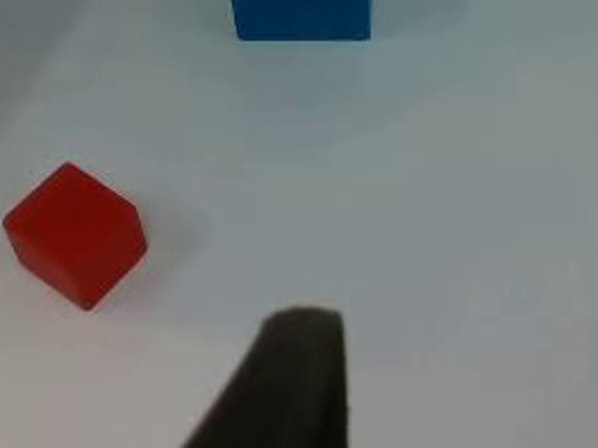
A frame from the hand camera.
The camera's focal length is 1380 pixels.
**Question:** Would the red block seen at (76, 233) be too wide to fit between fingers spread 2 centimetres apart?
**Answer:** Yes

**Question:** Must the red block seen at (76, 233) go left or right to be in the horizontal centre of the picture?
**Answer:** Right

